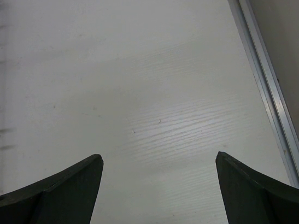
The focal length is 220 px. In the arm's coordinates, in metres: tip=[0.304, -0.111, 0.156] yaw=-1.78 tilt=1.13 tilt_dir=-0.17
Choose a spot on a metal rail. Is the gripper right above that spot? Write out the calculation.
Metal rail: pixel (269, 90)
Going straight down, the gripper lands at: (172, 170)
Offset right in the image ~ 0.142 m
Offset up in the image ~ 0.113 m
Image right, in the arm's axes = (cos(yaw), sin(yaw)) = (cos(-1.78), sin(-1.78)) = (-0.208, -0.978)
Image up, in the arm's axes = (-sin(yaw), cos(yaw)) = (0.978, -0.208)
Move = offset right * image right + offset up * image up = 0.142 * (-0.208, -0.978) + 0.113 * (0.978, -0.208) = (0.081, -0.162) m
New position = tip + move = (0.304, -0.111) + (0.081, -0.162) = (0.385, -0.273) m
Distance to move = sqrt(0.081**2 + (-0.162)**2) = 0.181 m
Lined up (within 0.02 m)? 0.181 >= 0.02, so no
